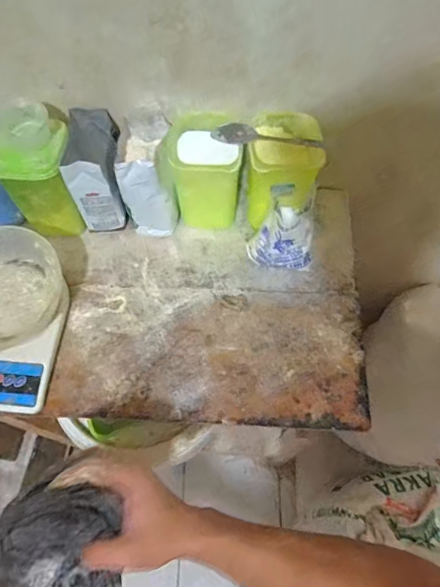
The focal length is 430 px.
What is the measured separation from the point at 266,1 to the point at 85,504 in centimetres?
54.2

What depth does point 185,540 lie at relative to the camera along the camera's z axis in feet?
1.288

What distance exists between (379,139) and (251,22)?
10.24 inches

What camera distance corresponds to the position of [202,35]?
1.634ft

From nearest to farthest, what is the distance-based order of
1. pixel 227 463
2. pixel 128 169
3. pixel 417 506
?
pixel 128 169, pixel 417 506, pixel 227 463

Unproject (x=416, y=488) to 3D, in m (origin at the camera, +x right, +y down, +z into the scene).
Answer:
(0.452, 0.448, 0.996)

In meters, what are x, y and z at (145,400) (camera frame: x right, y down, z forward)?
(-0.099, 0.142, 0.574)

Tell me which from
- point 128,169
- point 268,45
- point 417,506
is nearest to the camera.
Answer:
point 268,45

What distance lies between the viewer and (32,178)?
546mm

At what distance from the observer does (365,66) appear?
0.530 meters

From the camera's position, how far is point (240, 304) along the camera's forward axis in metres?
0.633

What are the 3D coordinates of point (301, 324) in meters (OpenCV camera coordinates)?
(0.116, 0.044, 0.618)

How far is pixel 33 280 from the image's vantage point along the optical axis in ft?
1.965

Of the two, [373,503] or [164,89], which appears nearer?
[164,89]

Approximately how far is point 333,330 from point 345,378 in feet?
0.231

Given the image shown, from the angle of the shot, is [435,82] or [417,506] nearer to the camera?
[435,82]

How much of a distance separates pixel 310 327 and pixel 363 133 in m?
0.291

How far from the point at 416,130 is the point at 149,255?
1.420ft

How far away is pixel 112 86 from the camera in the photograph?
0.561 metres

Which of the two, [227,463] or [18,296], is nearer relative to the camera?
[18,296]

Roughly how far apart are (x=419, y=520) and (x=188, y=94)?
37.94 inches

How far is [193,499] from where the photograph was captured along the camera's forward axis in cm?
140.8

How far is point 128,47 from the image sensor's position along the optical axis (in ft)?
1.697
